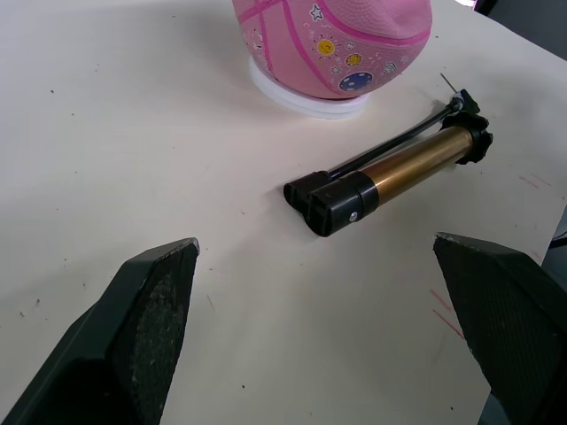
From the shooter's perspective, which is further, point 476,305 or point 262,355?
point 262,355

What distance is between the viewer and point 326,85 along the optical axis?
0.259 m

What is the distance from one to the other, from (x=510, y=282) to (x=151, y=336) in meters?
0.072

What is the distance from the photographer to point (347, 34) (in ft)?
0.700

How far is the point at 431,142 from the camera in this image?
0.851 ft

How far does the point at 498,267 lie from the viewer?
0.239 ft

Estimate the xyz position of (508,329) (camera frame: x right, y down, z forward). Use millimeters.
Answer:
(45, 24, 69)

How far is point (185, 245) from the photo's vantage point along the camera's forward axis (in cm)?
9.4

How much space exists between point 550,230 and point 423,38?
0.613ft

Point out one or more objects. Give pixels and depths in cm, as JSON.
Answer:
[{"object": "hand pump", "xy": [417, 163], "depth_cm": 24.0}]

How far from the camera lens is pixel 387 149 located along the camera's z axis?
28.2 centimetres

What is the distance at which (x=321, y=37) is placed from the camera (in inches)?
8.57

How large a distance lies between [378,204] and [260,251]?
0.080 m

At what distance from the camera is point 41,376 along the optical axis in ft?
0.179

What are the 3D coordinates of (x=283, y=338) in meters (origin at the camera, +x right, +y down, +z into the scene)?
(0.000, 0.058, 0.157)

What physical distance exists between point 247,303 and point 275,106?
0.580 ft

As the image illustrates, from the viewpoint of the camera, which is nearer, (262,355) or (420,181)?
(262,355)

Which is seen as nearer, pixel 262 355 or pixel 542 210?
pixel 262 355
